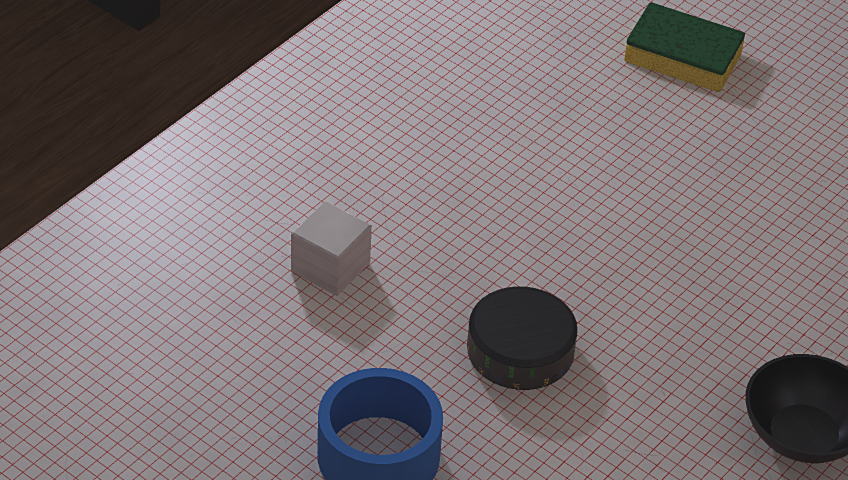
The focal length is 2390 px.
The distance from the camera to the bowl located at (801, 407) is 1.86 meters.
The range from the camera to the can located at (521, 338) is 1.85 meters.
The surface at (699, 56) and the surface at (33, 209) sit about 1.14 meters from each other.
The range from the camera to the cube located at (331, 248) is 1.89 meters.
Seen from the camera, the sponge located at (684, 47) lies at a depth of 2.11 meters.
Of the surface at (375, 396) and the surface at (33, 209), the lower depth value goes to the surface at (375, 396).
distance from the bowl located at (801, 407) to the cube located at (331, 248) is roughly 0.39 meters
The nearer to the camera, of the surface at (699, 56) and the surface at (443, 451), is the surface at (443, 451).
